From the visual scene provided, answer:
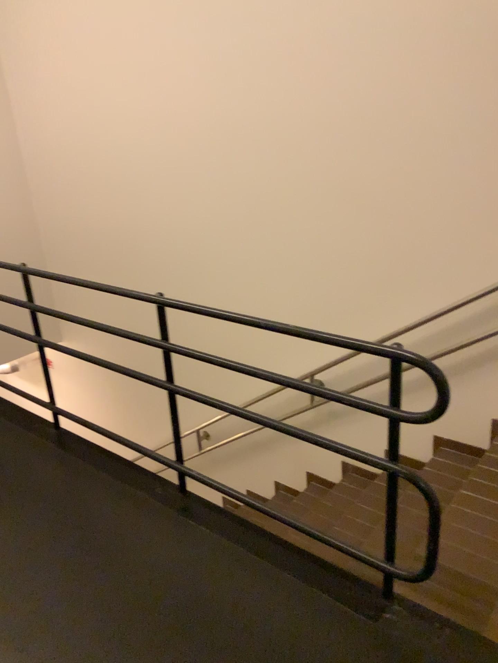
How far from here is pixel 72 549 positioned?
206 cm

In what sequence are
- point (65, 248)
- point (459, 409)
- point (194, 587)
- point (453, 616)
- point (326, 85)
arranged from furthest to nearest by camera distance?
point (65, 248), point (459, 409), point (326, 85), point (194, 587), point (453, 616)

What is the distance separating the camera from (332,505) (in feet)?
9.70

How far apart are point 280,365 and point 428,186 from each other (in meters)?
1.34

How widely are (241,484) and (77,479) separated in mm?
1697

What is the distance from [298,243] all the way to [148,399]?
2.08 meters

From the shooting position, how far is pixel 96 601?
6.00ft

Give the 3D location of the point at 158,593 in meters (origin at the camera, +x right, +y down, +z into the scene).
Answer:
(-0.30, 0.90, 1.84)

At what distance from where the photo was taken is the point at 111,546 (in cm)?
206

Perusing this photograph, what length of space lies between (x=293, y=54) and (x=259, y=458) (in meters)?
2.54

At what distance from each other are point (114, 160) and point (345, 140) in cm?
180

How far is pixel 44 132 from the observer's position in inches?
163

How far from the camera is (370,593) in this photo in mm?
1806

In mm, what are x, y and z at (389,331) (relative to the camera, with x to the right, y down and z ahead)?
(742, 38, 2887)

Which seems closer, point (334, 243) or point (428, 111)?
point (428, 111)

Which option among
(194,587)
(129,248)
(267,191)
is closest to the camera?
(194,587)

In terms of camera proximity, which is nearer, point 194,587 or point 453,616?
point 453,616

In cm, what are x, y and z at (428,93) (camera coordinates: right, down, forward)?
(76, -97, 231)

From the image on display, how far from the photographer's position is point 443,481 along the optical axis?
242cm

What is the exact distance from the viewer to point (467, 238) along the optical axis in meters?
2.43

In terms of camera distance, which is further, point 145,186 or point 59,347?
point 145,186

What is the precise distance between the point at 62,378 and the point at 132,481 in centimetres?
237

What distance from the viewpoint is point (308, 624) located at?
169cm
